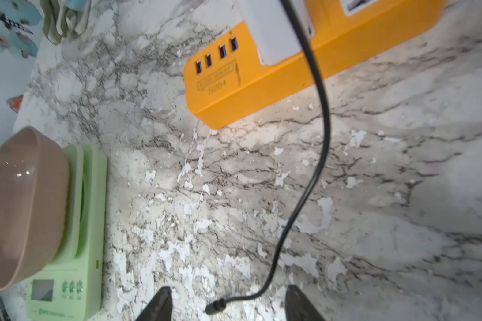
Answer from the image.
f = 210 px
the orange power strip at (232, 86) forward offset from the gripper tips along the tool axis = 3.5 inches
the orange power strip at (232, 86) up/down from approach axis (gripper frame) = 3.2 inches up
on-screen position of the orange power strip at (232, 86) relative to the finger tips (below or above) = above
